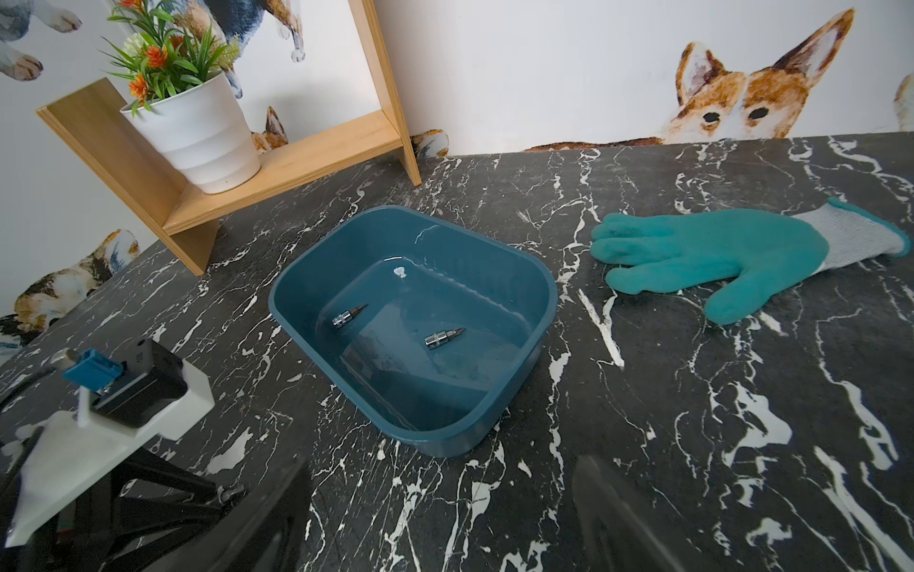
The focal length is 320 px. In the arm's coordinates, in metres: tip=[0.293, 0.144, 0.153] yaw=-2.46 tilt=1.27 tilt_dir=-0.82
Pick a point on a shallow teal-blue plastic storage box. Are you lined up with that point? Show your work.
Shallow teal-blue plastic storage box: pixel (433, 277)
Where the gripper would land if lowered straight down: (496, 557)
Error right in the image ≈ -0.044 m
Error up in the image ≈ 0.231 m
Image right, in the arm's axes = (cos(yaw), sin(yaw)) = (cos(-2.46), sin(-2.46)) = (-0.777, -0.630)
Image up, in the arm's axes = (-sin(yaw), cos(yaw)) = (0.630, -0.777)
Move = error right × image right + error up × image up = -0.044 × (-0.777, -0.630) + 0.231 × (0.630, -0.777) = (0.180, -0.152) m
New position = tip + move = (0.293, 0.144) + (0.180, -0.152) = (0.473, -0.008) m
Distance to move = √(0.180² + (-0.152)²) = 0.236 m
Lined up (within 0.02 m)? 0.236 ≥ 0.02, so no
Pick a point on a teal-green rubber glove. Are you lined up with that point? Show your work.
Teal-green rubber glove: pixel (757, 247)
Where the gripper would land if lowered straight down: (496, 557)
Error right in the image ≈ 0.244 m
Error up in the image ≈ 0.187 m
Image right, in the arm's axes = (cos(yaw), sin(yaw)) = (cos(-2.46), sin(-2.46)) = (-0.777, -0.630)
Image up, in the arm's axes = (-sin(yaw), cos(yaw)) = (0.630, -0.777)
Move = error right × image right + error up × image up = 0.244 × (-0.777, -0.630) + 0.187 × (0.630, -0.777) = (-0.072, -0.299) m
New position = tip + move = (0.293, 0.144) + (-0.072, -0.299) = (0.221, -0.155) m
Distance to move = √((-0.072)² + (-0.299)²) = 0.308 m
Lined up (within 0.02 m)? 0.308 ≥ 0.02, so no
